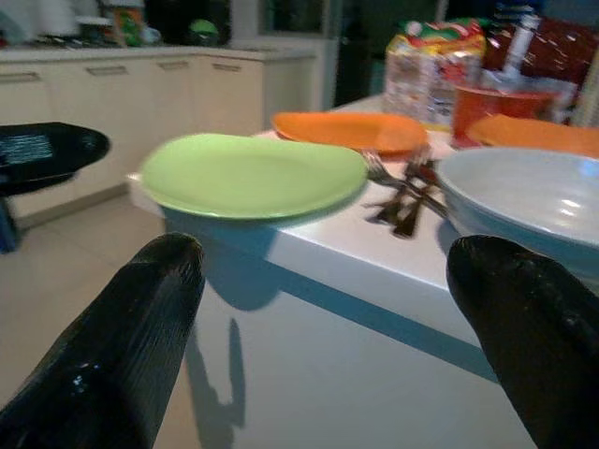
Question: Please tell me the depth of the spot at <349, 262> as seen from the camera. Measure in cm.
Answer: 26.1 centimeters or so.

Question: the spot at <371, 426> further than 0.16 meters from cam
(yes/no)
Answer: yes

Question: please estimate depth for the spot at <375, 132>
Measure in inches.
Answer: About 22.7 inches from the camera.

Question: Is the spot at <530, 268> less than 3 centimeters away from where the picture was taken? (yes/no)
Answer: no

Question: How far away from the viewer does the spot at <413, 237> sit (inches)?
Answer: Looks like 11.1 inches.

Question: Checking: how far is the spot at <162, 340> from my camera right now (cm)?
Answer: 7.2 centimeters from the camera.

